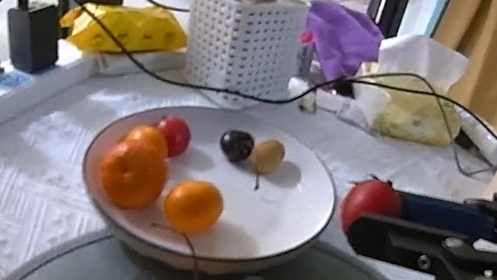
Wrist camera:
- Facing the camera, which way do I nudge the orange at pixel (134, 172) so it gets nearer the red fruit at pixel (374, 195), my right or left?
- left
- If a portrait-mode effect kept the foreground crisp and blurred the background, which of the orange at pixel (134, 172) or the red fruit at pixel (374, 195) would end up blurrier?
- the orange
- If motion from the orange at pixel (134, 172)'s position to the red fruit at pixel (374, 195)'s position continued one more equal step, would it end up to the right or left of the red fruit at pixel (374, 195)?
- right
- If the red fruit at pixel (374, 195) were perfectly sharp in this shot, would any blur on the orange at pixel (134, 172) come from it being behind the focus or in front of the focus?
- behind the focus
